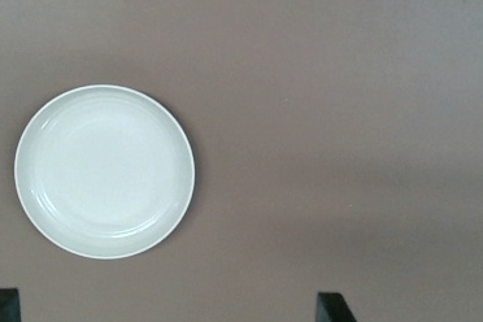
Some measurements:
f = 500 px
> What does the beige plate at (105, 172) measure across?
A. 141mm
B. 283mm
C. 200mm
C
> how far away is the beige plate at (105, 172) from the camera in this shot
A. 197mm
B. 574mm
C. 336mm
B
